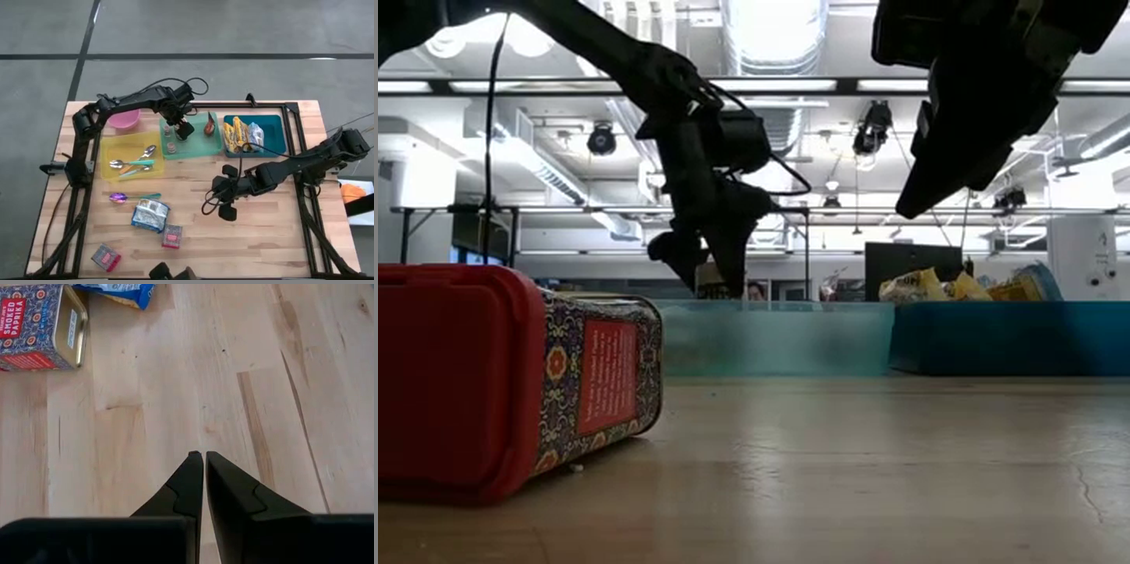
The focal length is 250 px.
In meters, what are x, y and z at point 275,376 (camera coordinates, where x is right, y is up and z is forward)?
(0.078, 0.042, 0.224)

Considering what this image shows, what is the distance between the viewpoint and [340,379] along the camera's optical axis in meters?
0.219

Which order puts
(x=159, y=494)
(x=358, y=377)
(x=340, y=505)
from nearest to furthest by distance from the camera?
(x=159, y=494), (x=340, y=505), (x=358, y=377)

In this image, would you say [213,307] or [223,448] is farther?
[213,307]

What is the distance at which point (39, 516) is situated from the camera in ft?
0.689

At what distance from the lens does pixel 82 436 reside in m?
0.224

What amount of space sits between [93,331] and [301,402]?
0.679 ft

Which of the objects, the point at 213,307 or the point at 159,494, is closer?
the point at 159,494

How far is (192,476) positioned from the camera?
0.082 metres

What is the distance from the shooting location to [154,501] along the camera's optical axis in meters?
0.066

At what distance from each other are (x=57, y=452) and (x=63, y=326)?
10.9 centimetres

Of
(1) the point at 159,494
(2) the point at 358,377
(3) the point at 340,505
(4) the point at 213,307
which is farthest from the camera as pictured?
(4) the point at 213,307

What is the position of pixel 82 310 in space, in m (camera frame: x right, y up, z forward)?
(-0.102, 0.111, 0.244)

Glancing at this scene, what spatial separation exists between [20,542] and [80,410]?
0.687ft

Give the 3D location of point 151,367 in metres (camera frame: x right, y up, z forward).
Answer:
(-0.033, 0.052, 0.235)

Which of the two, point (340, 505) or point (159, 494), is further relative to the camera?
point (340, 505)

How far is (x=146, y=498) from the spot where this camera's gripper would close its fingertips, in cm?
11.5

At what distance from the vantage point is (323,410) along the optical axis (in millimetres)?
213

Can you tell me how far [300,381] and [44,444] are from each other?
0.233 m

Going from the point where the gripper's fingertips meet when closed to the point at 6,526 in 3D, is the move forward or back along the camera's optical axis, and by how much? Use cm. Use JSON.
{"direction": "back", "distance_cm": 7.4}

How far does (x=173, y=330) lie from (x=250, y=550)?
219 mm

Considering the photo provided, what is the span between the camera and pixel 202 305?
24.7 centimetres

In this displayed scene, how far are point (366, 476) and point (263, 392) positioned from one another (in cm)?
10.3

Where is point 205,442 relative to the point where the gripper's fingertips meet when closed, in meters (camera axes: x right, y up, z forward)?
(0.007, 0.002, 0.105)

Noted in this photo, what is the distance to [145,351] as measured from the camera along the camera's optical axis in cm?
24.0

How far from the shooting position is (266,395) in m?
0.220

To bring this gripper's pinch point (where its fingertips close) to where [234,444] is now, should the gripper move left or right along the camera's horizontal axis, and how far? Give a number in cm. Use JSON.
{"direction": "right", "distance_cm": 3.1}
